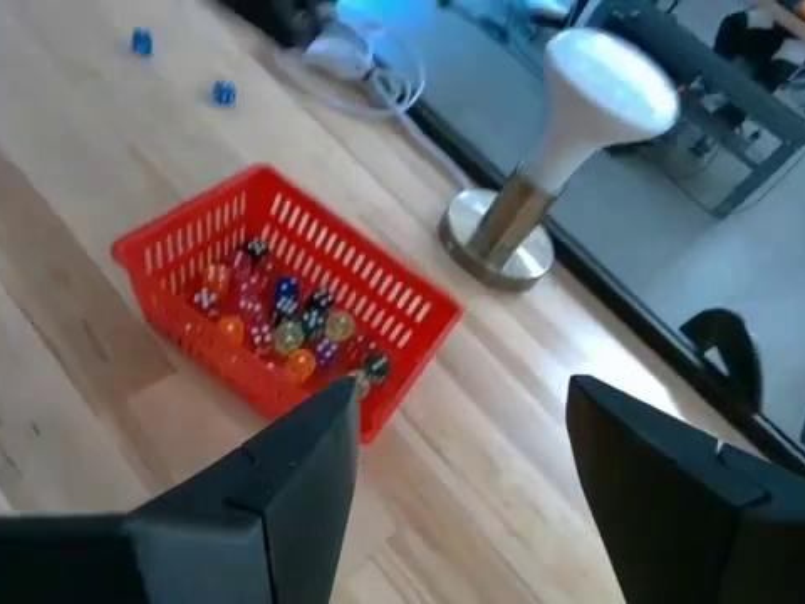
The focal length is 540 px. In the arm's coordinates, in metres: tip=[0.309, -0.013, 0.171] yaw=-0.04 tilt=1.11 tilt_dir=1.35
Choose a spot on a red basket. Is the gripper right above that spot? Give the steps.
Red basket: pixel (254, 207)
Where the gripper would land: (300, 600)
Error right in the image ≈ -0.067 m
Error up in the image ≈ 0.204 m
Image right, in the arm's axes = (cos(yaw), sin(yaw)) = (cos(-0.04), sin(-0.04)) = (0.999, -0.040)
Image up, in the arm's axes = (-sin(yaw), cos(yaw)) = (0.040, 0.999)
Move = error right × image right + error up × image up = -0.067 × (0.999, -0.040) + 0.204 × (0.040, 0.999) = (-0.059, 0.206) m
Target = tip + move = (0.309, -0.013) + (-0.059, 0.206) = (0.250, 0.193) m
Length of the move = √((-0.059)² + 0.206²) = 0.214 m
Lined up (within 0.02 m)? 0.214 ≥ 0.02, so no
